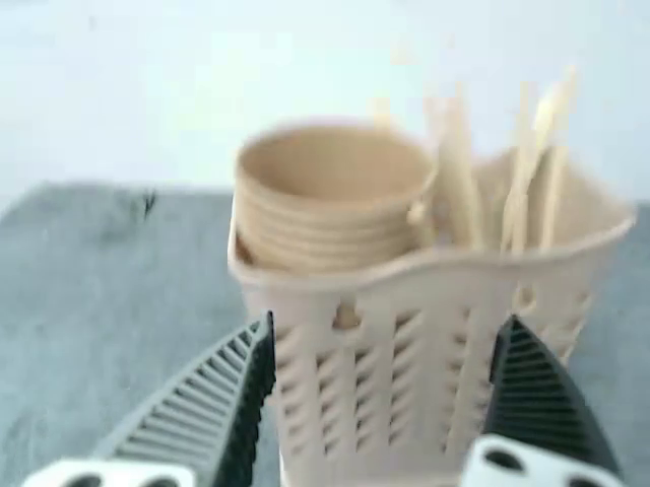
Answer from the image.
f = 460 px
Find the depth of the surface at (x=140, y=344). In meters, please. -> I'd say 0.348 m.
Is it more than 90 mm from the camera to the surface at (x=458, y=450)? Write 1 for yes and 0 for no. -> 1
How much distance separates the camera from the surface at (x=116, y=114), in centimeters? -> That's 51.3 cm.
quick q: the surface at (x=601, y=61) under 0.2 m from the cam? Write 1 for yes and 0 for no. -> 0
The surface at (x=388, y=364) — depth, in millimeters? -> 189 mm.
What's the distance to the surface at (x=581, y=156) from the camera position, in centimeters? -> Approximately 43.7 cm.
